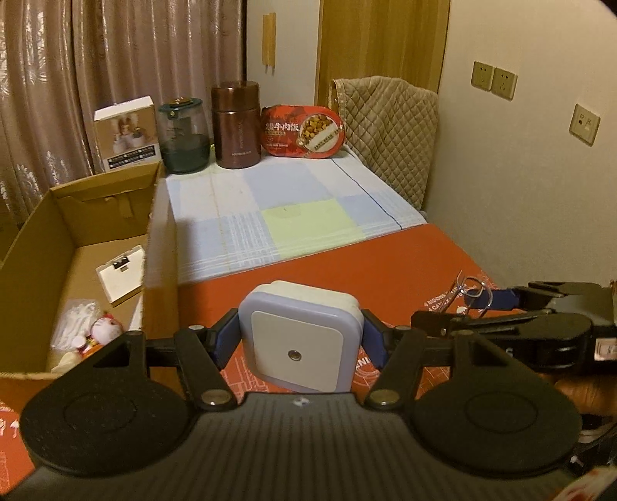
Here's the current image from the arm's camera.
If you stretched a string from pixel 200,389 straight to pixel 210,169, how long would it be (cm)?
64.0 cm
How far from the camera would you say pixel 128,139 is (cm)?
49.0 cm
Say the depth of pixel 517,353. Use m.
0.110 m
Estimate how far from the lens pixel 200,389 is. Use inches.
2.5 in
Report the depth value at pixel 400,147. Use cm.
86.2 cm
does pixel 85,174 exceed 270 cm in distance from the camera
nope
